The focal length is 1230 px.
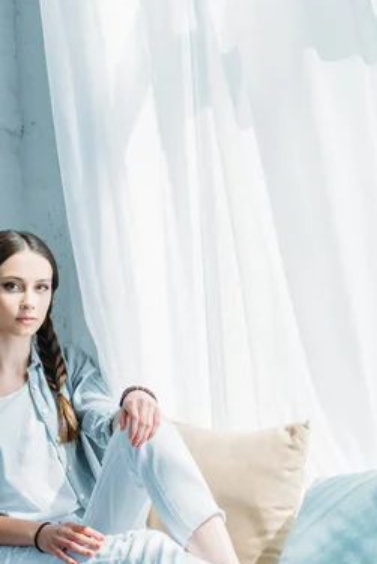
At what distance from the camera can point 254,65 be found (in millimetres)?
2617

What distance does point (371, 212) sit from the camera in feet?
7.80

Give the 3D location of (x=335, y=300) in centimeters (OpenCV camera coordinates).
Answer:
(29, 4, 246)

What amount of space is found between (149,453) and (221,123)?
0.73 metres

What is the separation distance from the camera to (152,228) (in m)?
3.01

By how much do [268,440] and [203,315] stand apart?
17.3 inches

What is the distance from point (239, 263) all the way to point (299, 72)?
1.38 feet

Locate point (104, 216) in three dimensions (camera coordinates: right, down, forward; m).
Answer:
(-0.21, -0.16, 3.05)

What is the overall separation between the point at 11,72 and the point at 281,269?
1.31m

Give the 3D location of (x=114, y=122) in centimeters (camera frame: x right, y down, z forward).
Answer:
(-18, -40, 304)

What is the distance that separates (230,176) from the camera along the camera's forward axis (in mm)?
2631

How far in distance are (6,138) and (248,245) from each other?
1143mm

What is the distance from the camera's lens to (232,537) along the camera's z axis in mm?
2489

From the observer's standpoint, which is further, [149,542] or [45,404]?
[45,404]

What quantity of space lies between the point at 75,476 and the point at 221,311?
502 mm

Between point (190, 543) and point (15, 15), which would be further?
point (15, 15)

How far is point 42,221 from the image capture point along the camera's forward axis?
3454 millimetres

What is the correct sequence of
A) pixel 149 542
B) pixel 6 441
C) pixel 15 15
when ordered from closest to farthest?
1. pixel 149 542
2. pixel 6 441
3. pixel 15 15

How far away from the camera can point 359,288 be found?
94.8 inches

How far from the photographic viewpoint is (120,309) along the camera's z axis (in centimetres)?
301

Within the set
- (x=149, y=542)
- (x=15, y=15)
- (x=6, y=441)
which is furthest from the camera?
(x=15, y=15)

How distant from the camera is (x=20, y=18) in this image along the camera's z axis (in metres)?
3.51
